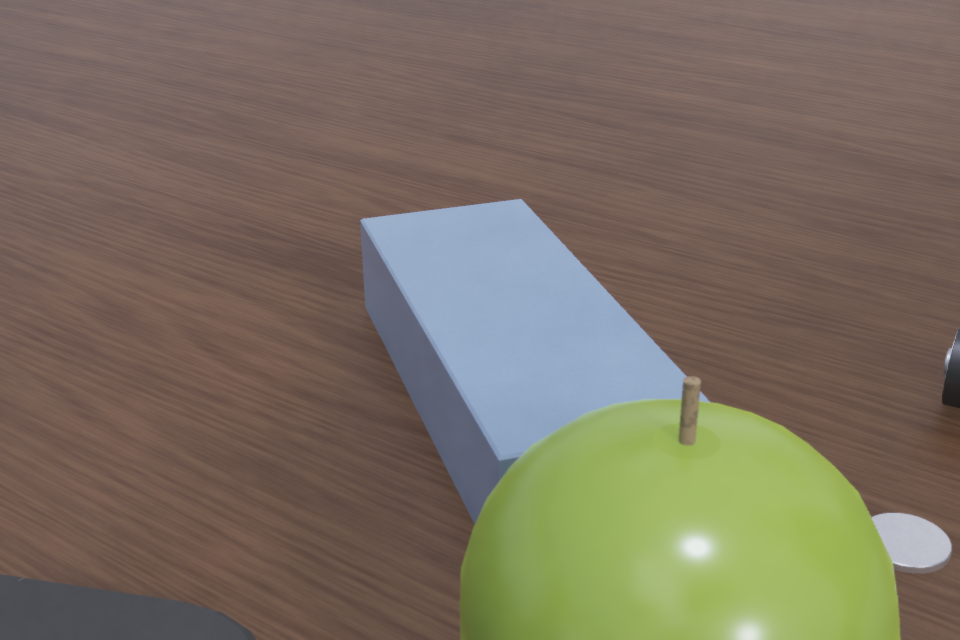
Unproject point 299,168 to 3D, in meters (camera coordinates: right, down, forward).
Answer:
(-0.069, -0.058, 0.456)

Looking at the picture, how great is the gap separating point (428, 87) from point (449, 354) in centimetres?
30.8

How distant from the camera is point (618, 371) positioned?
0.258 meters

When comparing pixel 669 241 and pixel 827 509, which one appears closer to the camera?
pixel 827 509

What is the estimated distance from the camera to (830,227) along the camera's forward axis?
0.400 meters

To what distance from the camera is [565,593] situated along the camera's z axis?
16.1 cm

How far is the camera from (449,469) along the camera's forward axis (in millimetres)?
272

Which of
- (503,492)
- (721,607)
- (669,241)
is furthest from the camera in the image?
(669,241)

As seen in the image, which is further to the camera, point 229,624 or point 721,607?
point 229,624

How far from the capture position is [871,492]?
0.267 metres

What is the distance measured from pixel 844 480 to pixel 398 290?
144 mm

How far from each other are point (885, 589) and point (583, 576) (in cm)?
4.5

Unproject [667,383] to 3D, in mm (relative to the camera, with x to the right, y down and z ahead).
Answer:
(40, 14, 253)

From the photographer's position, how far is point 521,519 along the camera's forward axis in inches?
6.77

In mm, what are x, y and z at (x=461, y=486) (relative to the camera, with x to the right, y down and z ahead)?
(-4, 37, 263)

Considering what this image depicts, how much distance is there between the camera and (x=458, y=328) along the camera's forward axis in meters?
0.276

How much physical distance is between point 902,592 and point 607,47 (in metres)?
0.422

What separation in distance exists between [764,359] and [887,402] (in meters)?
0.035

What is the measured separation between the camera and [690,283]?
0.363 meters

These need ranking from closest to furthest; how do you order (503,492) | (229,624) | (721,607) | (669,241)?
1. (721,607)
2. (503,492)
3. (229,624)
4. (669,241)

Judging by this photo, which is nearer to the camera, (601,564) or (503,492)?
(601,564)

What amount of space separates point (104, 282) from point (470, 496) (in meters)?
0.167

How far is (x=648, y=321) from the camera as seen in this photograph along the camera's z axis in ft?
1.119
